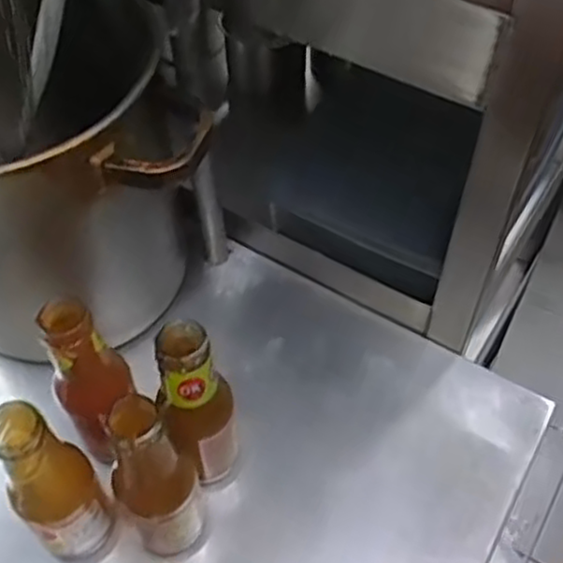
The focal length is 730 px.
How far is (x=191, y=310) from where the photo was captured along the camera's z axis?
0.747 m

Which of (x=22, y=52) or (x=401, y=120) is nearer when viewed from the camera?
(x=22, y=52)

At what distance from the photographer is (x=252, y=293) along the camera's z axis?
0.756 metres

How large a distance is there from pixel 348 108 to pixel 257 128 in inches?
5.19

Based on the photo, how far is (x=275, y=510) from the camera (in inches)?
24.55

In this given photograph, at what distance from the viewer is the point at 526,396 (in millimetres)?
684

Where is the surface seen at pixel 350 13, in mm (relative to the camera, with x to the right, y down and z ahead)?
(49, -189, 513)

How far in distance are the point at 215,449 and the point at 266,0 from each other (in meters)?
0.352

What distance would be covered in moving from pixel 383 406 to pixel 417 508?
10.0cm

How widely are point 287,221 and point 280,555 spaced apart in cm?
32.5

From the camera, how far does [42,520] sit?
52.6 cm

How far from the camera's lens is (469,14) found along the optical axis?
18.20 inches

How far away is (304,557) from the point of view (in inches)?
23.58

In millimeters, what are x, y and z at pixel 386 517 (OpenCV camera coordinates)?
(91, 204, 625)

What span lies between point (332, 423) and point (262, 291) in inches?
6.37

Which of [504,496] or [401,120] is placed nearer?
[504,496]

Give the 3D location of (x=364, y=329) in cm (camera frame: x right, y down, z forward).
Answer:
(8.4, 4.9, 73.0)

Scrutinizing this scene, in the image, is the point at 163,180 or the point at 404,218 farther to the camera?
the point at 404,218

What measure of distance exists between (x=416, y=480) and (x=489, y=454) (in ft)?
0.240

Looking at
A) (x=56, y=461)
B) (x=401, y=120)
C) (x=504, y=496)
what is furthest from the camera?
(x=401, y=120)

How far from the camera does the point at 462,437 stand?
66.8cm

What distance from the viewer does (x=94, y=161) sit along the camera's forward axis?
1.746 feet

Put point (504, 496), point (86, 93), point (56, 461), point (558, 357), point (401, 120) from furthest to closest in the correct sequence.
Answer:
point (558, 357), point (401, 120), point (86, 93), point (504, 496), point (56, 461)
